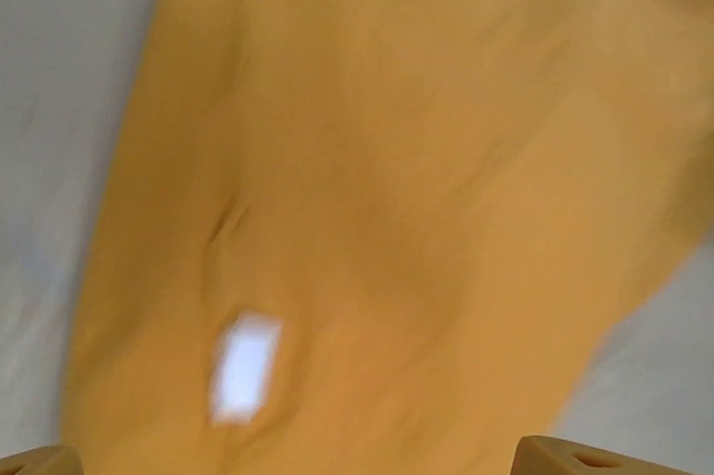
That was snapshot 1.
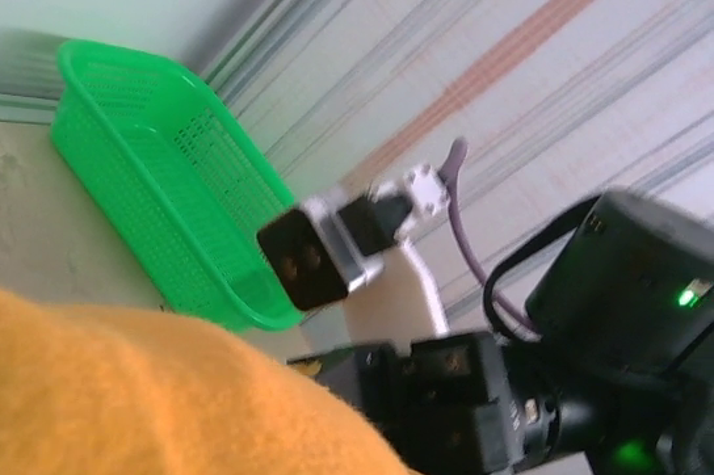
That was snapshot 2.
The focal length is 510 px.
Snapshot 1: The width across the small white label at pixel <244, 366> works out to 2.3 cm.
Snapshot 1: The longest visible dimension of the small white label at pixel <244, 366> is 4.4 cm.
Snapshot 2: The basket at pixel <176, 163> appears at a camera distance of 71.7 cm.
